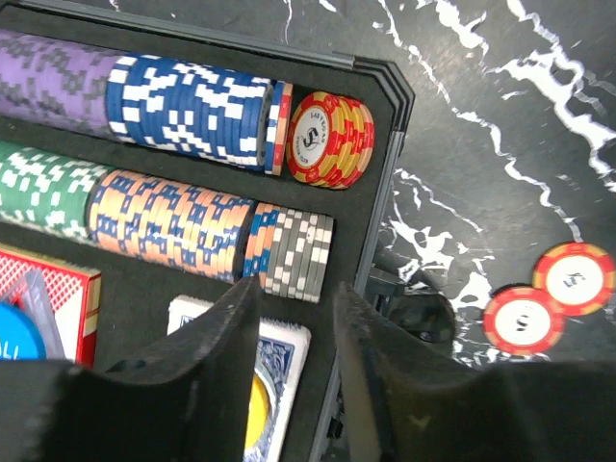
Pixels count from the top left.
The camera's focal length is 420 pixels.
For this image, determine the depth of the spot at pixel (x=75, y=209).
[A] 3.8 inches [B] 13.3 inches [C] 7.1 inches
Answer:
[C]
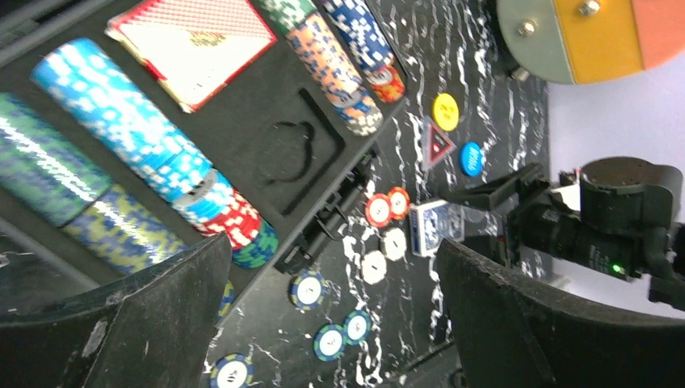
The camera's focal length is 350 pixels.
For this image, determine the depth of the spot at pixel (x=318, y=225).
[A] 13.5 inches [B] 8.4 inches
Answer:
[A]
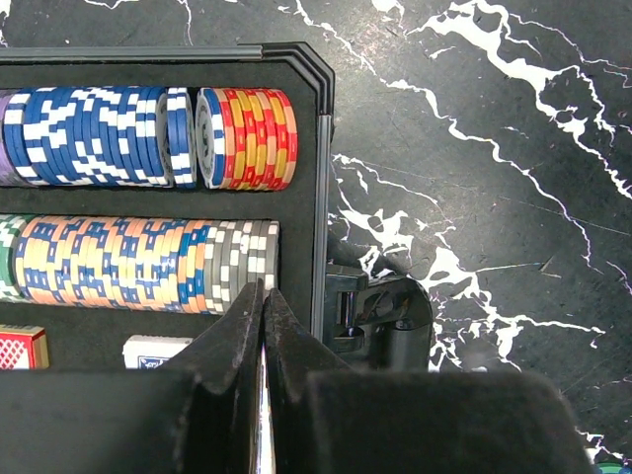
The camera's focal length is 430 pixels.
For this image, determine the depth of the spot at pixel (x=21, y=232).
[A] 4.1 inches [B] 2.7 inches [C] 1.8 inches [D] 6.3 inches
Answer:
[D]
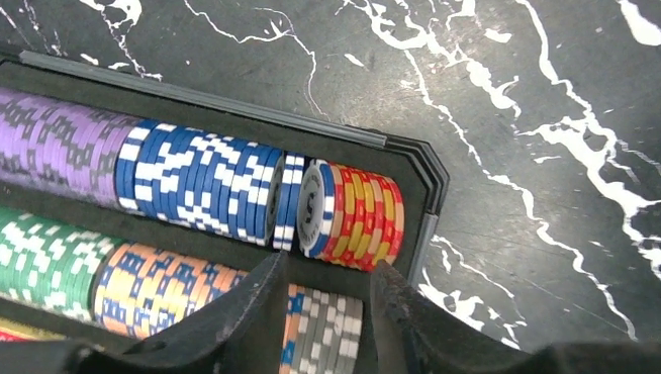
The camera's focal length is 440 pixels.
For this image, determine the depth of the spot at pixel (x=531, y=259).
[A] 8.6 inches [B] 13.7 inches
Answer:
[A]
